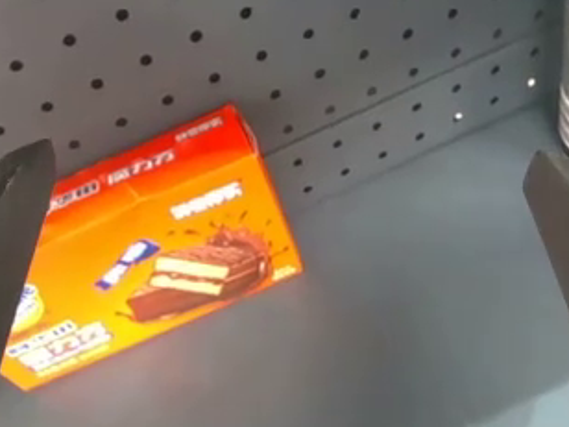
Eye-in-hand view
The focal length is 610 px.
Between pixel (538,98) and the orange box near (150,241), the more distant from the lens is pixel (538,98).
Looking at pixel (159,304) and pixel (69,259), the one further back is pixel (159,304).
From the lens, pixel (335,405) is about 12.0 inches away.
